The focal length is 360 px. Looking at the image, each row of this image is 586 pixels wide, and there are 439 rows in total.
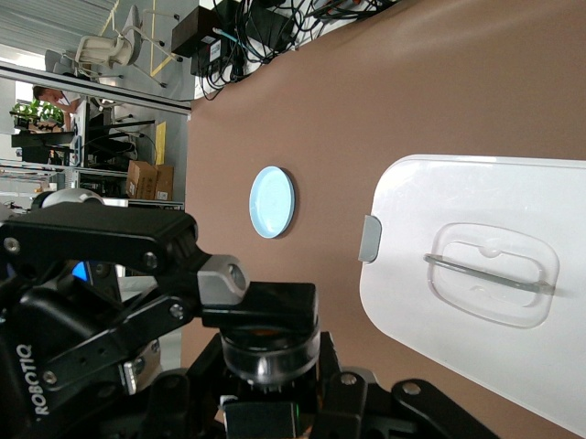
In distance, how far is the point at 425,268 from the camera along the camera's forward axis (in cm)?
42.1

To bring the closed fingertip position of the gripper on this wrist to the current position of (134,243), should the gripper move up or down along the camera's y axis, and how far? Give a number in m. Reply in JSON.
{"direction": "up", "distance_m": 0.052}

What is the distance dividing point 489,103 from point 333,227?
367 mm

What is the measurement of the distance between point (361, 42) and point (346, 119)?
15.3 cm

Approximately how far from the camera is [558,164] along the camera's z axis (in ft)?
1.073

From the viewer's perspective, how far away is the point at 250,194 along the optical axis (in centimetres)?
102.7

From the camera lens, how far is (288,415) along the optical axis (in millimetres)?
114

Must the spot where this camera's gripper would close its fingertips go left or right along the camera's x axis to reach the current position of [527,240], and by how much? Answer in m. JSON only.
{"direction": "right", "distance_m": 0.237}

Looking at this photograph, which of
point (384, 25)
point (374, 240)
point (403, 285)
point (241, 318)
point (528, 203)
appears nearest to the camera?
point (241, 318)

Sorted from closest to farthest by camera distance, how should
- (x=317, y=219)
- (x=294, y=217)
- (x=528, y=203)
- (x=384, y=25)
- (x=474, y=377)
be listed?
(x=528, y=203) → (x=474, y=377) → (x=384, y=25) → (x=317, y=219) → (x=294, y=217)

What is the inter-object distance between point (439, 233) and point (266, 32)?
788 mm

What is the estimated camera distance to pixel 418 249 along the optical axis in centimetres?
42.9

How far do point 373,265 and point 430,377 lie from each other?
0.246m

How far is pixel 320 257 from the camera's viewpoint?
0.786 meters

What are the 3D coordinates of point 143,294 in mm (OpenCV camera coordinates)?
(-58, 28, 135)

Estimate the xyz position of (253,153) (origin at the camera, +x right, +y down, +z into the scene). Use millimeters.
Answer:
(-121, -195, 1019)

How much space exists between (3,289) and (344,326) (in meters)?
0.656

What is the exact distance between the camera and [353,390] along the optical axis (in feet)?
0.357

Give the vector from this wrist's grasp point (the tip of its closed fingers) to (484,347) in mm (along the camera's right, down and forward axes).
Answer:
(210, 73, 205)

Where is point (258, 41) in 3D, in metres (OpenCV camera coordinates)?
(-0.103, -0.504, 0.988)

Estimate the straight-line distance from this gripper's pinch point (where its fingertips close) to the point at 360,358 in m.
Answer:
0.583

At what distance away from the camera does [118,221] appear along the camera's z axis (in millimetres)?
128

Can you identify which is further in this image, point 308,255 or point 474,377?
point 308,255

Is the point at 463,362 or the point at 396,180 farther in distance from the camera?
the point at 396,180

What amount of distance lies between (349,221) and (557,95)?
39.0cm

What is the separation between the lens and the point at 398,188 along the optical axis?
453mm

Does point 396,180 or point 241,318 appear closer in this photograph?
point 241,318
